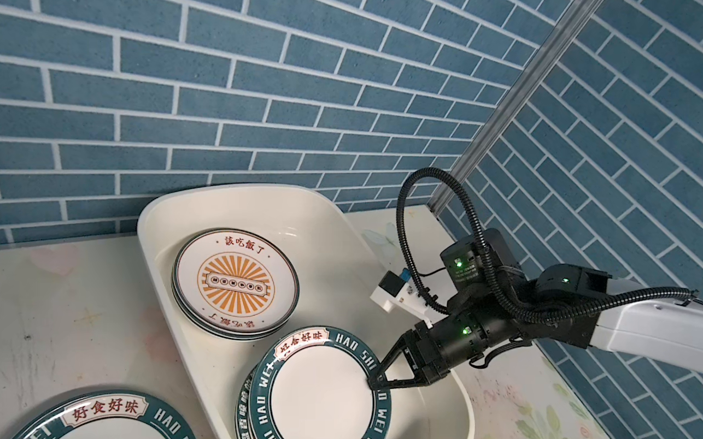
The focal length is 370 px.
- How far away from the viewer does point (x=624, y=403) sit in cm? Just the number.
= 73.4
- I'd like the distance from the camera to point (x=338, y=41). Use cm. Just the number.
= 54.9
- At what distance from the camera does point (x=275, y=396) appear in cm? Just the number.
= 42.1
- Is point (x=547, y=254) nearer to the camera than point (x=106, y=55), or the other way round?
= point (x=106, y=55)
